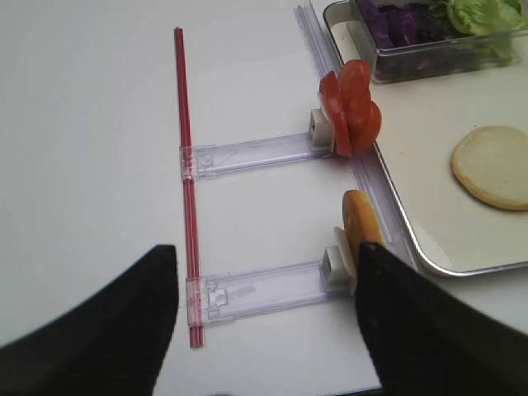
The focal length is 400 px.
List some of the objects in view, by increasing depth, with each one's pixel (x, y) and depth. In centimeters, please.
white plastic block: [338, 271]; 30.1 cm
red rod: [196, 333]; 32.0 cm
clear plastic strip: [228, 297]; 33.5 cm
white tray: [452, 233]; 35.7 cm
red toy tomato: [329, 89]; 37.8 cm
beige round disc: [491, 162]; 38.0 cm
white plastic block: [321, 132]; 39.0 cm
clear plastic strip: [203, 161]; 41.3 cm
clear plastic container: [497, 49]; 45.0 cm
purple cabbage: [402, 24]; 45.2 cm
green lettuce: [474, 17]; 45.4 cm
purple cabbage: [429, 29]; 46.1 cm
purple cabbage: [374, 18]; 46.2 cm
clear plastic strip: [318, 44]; 50.4 cm

